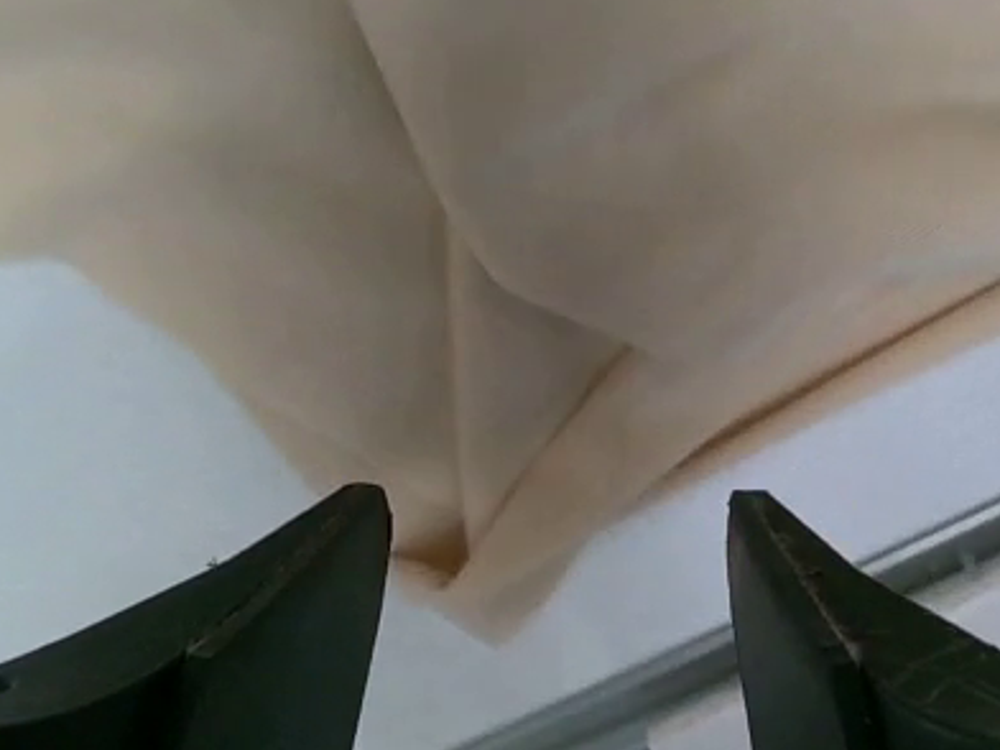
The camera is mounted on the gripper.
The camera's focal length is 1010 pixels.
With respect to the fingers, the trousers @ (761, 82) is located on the right.
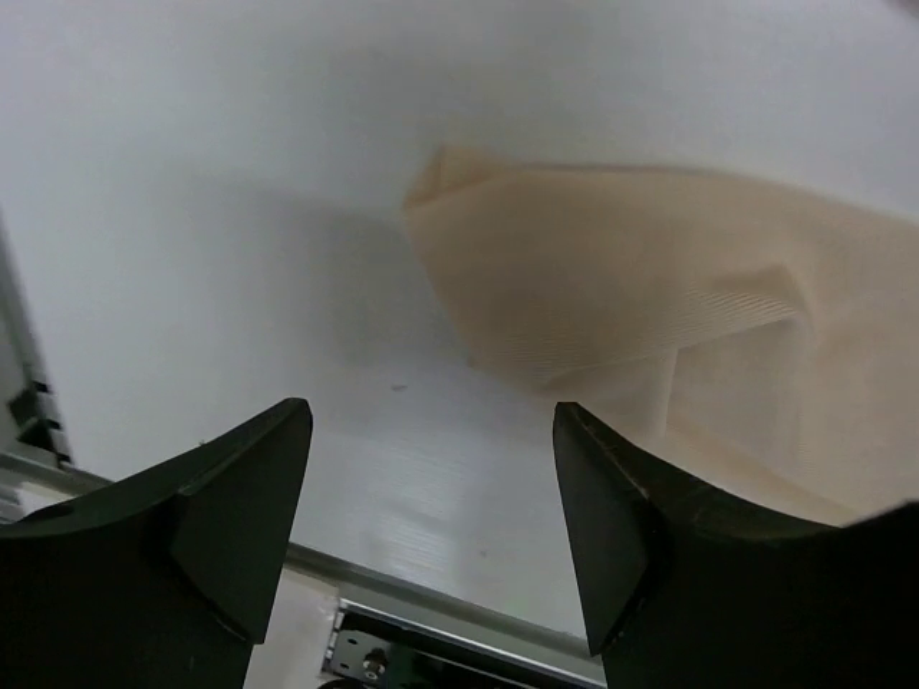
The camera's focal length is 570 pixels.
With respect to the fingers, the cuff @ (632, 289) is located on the right.
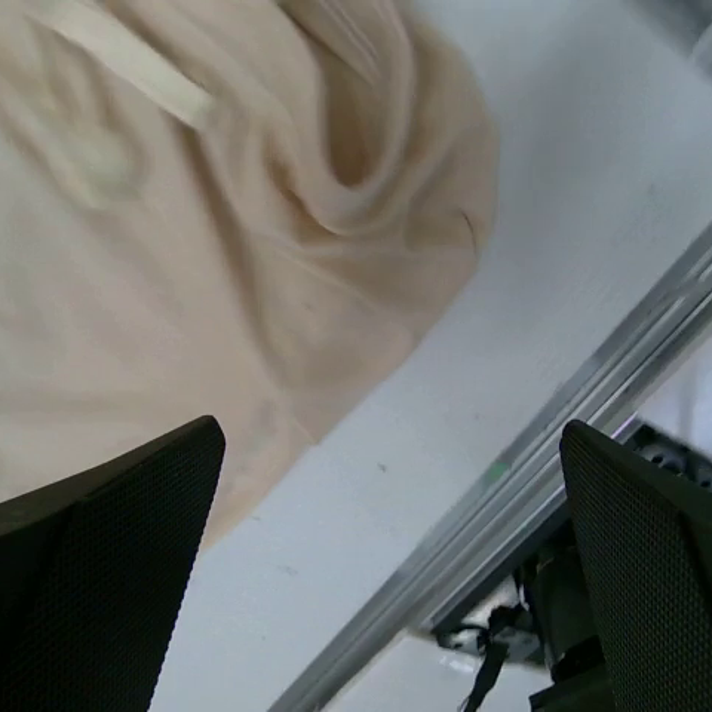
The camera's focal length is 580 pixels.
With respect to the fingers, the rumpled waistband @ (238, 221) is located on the left.
